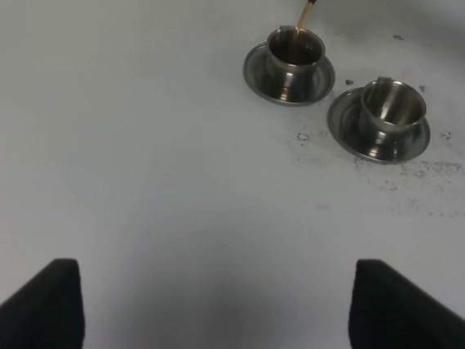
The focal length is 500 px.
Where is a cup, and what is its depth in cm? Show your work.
Location: (393, 106)
Edges: (390, 142), (395, 80)
Size in the image = sqrt((395 - 390)^2 + (142 - 80)^2) = 62 px
Physical size: about 6.0 cm
Distance from the camera = focal length * physical size / size in the image = 500 * 6.0 / 62 = 48.4 cm
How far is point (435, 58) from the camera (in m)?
0.556
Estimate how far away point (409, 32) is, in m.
0.582
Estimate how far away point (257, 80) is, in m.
0.506
